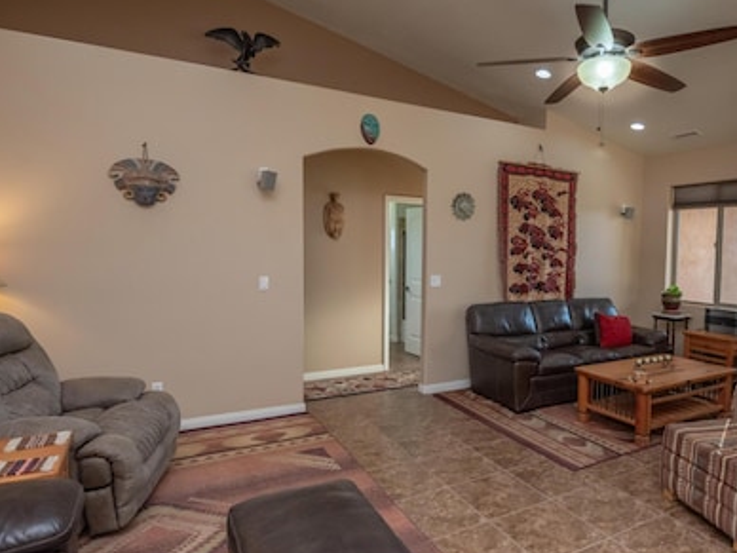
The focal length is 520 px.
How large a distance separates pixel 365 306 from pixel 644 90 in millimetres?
3719

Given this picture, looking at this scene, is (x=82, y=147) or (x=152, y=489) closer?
(x=152, y=489)

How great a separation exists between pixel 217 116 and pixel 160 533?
9.63 feet

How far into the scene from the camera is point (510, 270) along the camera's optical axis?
5363 millimetres

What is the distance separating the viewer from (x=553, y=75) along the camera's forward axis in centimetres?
476

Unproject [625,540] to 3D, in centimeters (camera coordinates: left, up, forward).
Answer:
(-131, -134, 243)

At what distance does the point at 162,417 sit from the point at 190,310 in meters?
1.15

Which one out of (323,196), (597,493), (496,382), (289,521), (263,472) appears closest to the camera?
(289,521)

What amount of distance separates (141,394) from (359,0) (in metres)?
3.54

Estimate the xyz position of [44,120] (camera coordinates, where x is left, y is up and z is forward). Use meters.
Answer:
(2.12, 1.04, 3.87)

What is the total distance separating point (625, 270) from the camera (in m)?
6.26

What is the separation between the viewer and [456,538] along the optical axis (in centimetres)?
256

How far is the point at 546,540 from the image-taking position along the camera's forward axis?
2.49 metres

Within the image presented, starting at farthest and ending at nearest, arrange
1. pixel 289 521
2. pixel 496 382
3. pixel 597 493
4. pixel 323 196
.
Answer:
pixel 323 196
pixel 496 382
pixel 597 493
pixel 289 521

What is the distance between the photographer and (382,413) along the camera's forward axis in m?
4.57

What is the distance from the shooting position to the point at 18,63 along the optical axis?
3.81 meters

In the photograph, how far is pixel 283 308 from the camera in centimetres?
456

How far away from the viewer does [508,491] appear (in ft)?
9.91

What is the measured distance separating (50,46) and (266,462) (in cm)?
315

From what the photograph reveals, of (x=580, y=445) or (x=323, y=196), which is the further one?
(x=323, y=196)

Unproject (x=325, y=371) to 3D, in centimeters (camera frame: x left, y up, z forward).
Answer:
(44, -108, 599)

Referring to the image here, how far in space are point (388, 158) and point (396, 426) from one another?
3.23 metres

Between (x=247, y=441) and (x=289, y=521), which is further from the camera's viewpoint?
(x=247, y=441)
